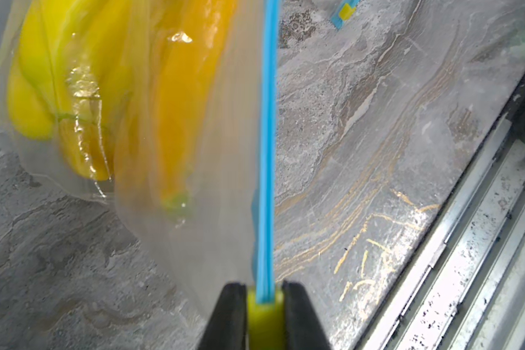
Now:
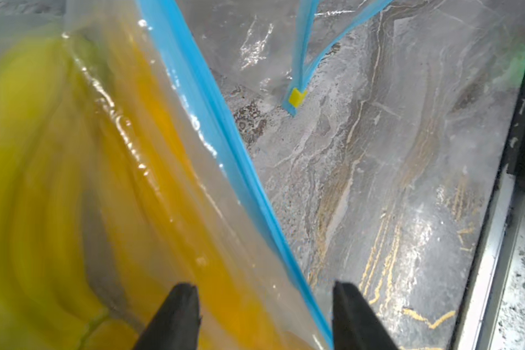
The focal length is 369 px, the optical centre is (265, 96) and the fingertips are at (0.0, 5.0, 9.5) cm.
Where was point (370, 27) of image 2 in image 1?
out of view
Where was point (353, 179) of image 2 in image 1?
[377, 89]
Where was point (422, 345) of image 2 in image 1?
[406, 221]
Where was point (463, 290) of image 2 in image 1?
[448, 192]
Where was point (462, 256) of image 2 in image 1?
[453, 168]
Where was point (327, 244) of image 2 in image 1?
[345, 129]
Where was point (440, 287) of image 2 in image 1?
[430, 185]
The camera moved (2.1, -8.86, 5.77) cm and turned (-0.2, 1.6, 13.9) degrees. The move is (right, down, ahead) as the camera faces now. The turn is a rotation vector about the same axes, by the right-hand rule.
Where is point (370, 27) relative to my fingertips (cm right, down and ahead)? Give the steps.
Match in image 1: out of view, so can't triangulate
Depth by eye ≈ 32.3 cm
Right of the camera ≈ 9.2 cm
Down from the camera ≈ -5.6 cm
Offset = (right, down, depth) - fingertips = (9.2, -5.6, 32.3) - (0.0, 5.0, 9.5) = (9.2, -10.6, 22.8) cm
Between the fingers? no
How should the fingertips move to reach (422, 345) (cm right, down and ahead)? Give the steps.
Match in image 1: (406, 221)
Lens distortion: small
With the camera's turn undone = (406, 221) rotated by (0.2, -1.6, -13.9) degrees = (420, 182)
Shift in y = 182 - 345 = -163 px
Pixels from centre = 182 - 96 = 86 px
Depth = (focal length × move down - pixels from centre × move ahead) / shift = (369 × (-8.86) - 86 × 5.77) / (-163) = (-3269.34 - 496.22) / (-163) = -3765.56 / (-163) = 23.1 cm
Right of the camera ≈ 9.8 cm
Down from the camera ≈ 14.7 cm
Offset = (right, down, depth) - fingertips = (9.8, 14.7, 23.1) - (0.0, 5.0, 9.5) = (9.8, 9.7, 13.6) cm
Between the fingers? no
